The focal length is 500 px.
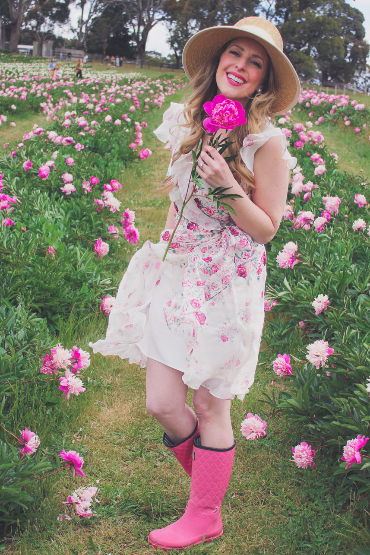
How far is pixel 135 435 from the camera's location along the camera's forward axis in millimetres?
2907

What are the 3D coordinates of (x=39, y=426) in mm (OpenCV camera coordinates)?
(-762, 782, 2591)

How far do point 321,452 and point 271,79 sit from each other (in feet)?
6.21

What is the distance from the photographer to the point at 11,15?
4845cm

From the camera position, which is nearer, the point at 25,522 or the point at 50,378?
the point at 25,522

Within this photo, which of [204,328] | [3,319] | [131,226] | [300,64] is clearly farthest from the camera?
[300,64]

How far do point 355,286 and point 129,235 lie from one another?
1.88 metres

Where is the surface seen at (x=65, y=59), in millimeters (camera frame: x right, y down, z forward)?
(-10657, -19449, 44460)

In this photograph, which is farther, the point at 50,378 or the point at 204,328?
the point at 50,378

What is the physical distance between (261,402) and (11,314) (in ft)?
5.44

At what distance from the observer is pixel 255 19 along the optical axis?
2.17 m

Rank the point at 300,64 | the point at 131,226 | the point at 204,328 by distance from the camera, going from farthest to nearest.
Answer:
the point at 300,64
the point at 131,226
the point at 204,328

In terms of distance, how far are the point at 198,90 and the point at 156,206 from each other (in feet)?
16.1

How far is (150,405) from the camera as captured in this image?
2.06 metres

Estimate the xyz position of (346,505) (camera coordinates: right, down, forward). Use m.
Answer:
(0.77, 1.09, 2.38)

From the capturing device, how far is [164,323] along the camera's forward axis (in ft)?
6.82

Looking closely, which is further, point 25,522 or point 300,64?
point 300,64

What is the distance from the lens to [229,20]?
152ft

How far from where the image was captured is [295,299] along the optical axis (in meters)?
3.83

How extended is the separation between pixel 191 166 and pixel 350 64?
166ft

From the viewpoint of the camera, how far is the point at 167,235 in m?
2.25

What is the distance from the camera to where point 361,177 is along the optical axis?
654 centimetres

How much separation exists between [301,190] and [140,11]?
52.7 metres
